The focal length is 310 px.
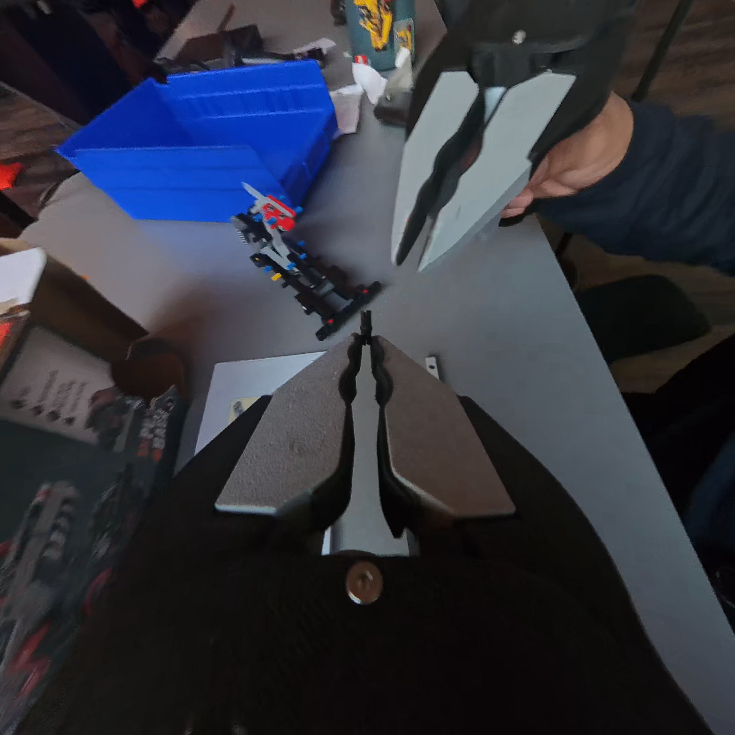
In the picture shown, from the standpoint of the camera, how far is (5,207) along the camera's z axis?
1573 millimetres

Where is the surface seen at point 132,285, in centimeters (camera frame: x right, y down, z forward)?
(-30.2, -10.5, 39.5)

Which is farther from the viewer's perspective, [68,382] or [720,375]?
[720,375]

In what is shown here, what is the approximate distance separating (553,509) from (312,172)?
18.41 inches

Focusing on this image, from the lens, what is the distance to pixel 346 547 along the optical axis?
223 mm

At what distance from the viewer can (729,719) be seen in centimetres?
16.1

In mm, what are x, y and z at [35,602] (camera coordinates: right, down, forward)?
(-168, 119, 156)

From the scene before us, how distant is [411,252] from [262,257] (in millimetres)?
168

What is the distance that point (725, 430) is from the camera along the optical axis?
25.7 centimetres

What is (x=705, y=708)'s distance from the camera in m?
0.163

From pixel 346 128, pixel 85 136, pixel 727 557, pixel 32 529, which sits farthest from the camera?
pixel 346 128

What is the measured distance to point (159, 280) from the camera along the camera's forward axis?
393mm

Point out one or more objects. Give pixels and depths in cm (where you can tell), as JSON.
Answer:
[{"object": "long black lego chassis", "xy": [306, 270], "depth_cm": 32.1}, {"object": "table", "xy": [497, 358], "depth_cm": 27.8}, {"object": "blue bin", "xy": [206, 139]}]

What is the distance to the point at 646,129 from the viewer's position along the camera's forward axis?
0.212 meters

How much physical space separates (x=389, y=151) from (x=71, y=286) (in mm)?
433

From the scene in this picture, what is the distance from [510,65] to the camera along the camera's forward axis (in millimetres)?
151

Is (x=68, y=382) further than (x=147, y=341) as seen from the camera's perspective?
No

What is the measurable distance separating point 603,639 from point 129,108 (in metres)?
0.688
